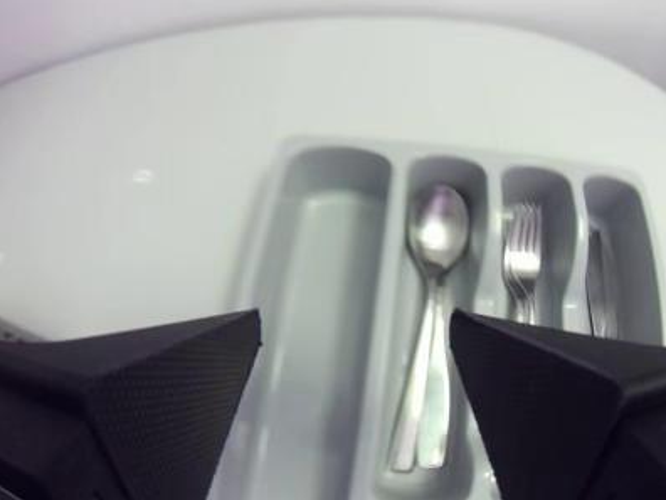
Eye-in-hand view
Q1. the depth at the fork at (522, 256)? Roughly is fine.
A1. The distance between the lens and the fork at (522, 256) is 26 centimeters.

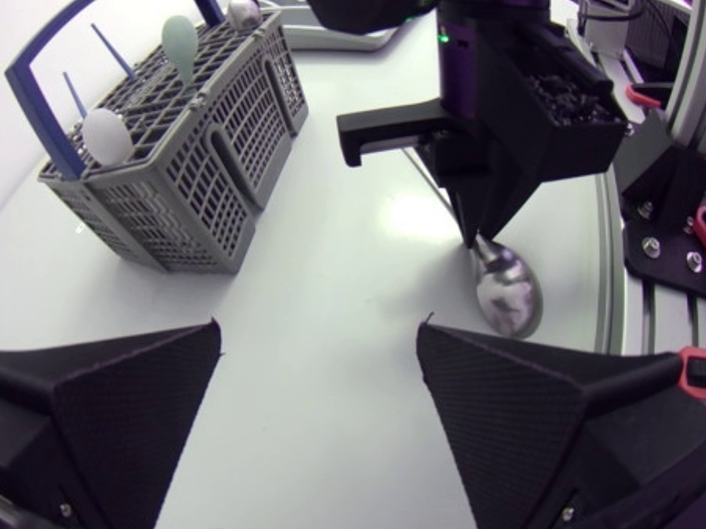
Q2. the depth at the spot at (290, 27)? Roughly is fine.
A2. The distance between the lens and the spot at (290, 27) is 41 centimeters.

